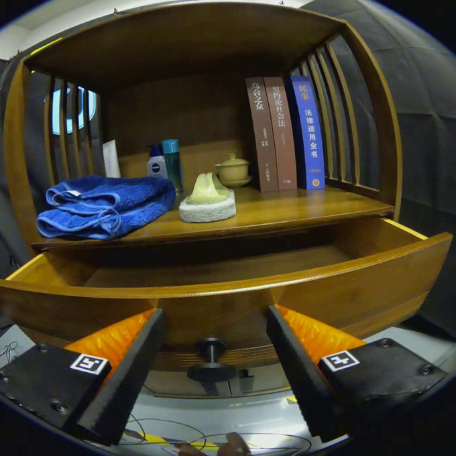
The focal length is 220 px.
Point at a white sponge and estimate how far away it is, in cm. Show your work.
Pixel: (196, 213)
Edge pixels: (180, 213), (234, 203)
Span in the image = sqrt((234 - 180)^2 + (213 - 203)^2) = 55 px
Physical span: about 6.9 cm
Depth = focal length * physical span / span in the image = 220 * 6.9 / 55 = 27.6 cm
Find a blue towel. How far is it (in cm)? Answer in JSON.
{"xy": [92, 213], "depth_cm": 24.7}
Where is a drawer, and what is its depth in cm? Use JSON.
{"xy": [348, 272], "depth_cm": 13.4}
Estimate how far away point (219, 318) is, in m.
0.139
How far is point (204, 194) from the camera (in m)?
0.268
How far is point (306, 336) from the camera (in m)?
0.093
